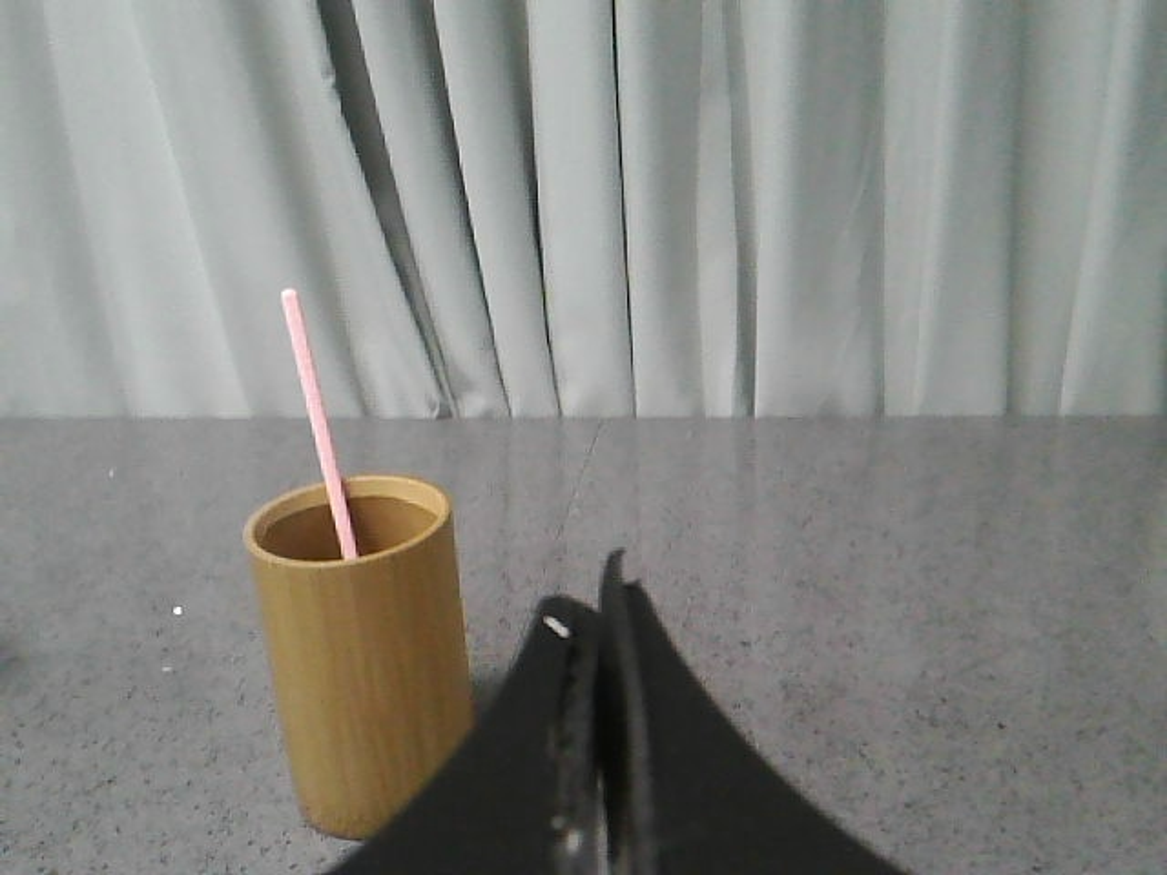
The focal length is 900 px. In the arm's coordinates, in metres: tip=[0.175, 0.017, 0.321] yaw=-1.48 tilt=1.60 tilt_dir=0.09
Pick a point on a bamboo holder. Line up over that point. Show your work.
Bamboo holder: pixel (360, 646)
Spot straight below the gripper: below the image
Offset right in the image ≈ -0.098 m
Offset up in the image ≈ 0.193 m
Image right, in the arm's axes = (cos(yaw), sin(yaw)) = (cos(-1.48), sin(-1.48)) = (0.091, -0.996)
Image up, in the arm's axes = (-sin(yaw), cos(yaw)) = (0.996, 0.091)
Move = offset right × image right + offset up × image up = -0.098 × (0.091, -0.996) + 0.193 × (0.996, 0.091) = (0.183, 0.115) m
New position = tip + move = (0.175, 0.017) + (0.183, 0.115) = (0.358, 0.132) m
Distance to move = √(0.183² + 0.115²) = 0.216 m
Already lined up (within 0.02 m)? 0.216 ≥ 0.02, so no
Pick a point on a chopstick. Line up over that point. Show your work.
Chopstick: pixel (320, 420)
Spot straight below the gripper: below the image
Offset right in the image ≈ -0.124 m
Offset up in the image ≈ 0.271 m
Image right, in the arm's axes = (cos(yaw), sin(yaw)) = (cos(-1.48), sin(-1.48)) = (0.091, -0.996)
Image up, in the arm's axes = (-sin(yaw), cos(yaw)) = (0.996, 0.091)
Move = offset right × image right + offset up × image up = -0.124 × (0.091, -0.996) + 0.271 × (0.996, 0.091) = (0.259, 0.148) m
New position = tip + move = (0.175, 0.017) + (0.259, 0.148) = (0.434, 0.165) m
Distance to move = √(0.259² + 0.148²) = 0.298 m
Already lined up (within 0.02 m)? 0.298 ≥ 0.02, so no
